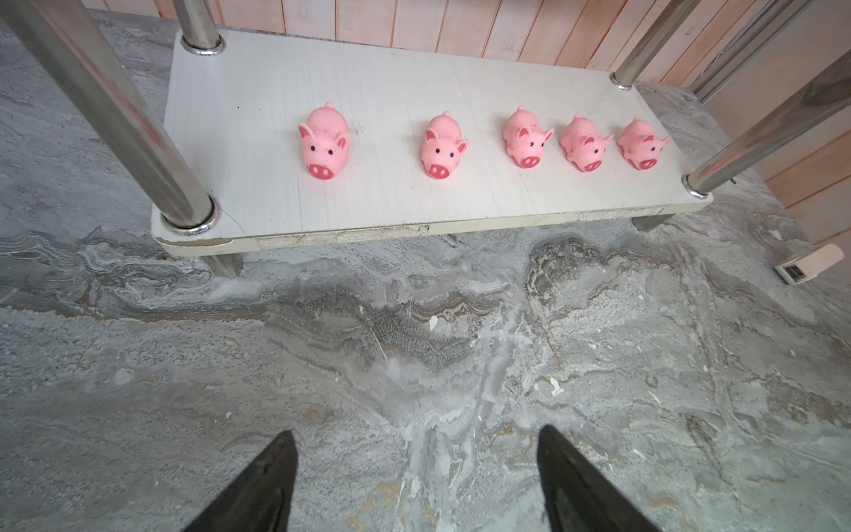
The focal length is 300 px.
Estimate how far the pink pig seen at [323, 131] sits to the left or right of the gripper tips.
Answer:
For the pink pig seen at [323, 131]: 62 millimetres left.
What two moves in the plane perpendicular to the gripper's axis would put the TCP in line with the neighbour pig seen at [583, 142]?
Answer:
The sideways and vertical offset from the gripper's axis to the neighbour pig seen at [583, 142] is 146 millimetres right and 64 millimetres up.
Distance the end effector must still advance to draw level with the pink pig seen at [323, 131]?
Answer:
151 millimetres ahead.
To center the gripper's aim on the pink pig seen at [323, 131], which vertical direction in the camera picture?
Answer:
Up, as the camera sees it.
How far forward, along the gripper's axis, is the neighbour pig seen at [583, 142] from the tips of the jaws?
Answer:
221 millimetres along the approach axis.
